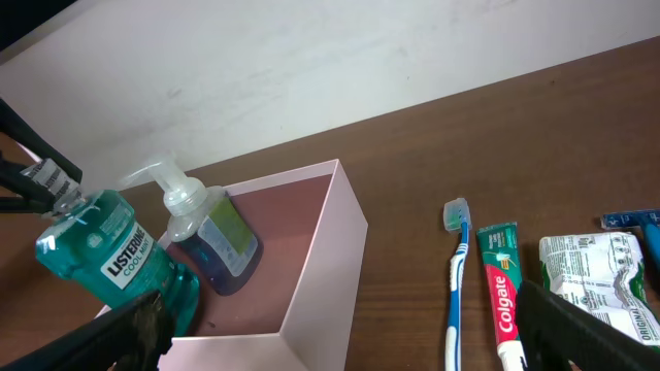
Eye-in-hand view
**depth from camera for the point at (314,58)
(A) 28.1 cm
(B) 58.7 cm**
(B)

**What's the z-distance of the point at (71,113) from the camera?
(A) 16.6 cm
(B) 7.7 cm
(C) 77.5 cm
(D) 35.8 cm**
(C)

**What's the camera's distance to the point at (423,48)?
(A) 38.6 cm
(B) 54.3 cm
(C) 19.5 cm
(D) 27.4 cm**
(B)

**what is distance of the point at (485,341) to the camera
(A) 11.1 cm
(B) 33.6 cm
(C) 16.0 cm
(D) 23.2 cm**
(D)

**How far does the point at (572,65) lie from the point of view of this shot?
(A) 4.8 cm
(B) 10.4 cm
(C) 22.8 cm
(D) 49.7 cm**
(D)

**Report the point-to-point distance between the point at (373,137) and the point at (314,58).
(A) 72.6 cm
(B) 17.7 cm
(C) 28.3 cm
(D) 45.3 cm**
(B)

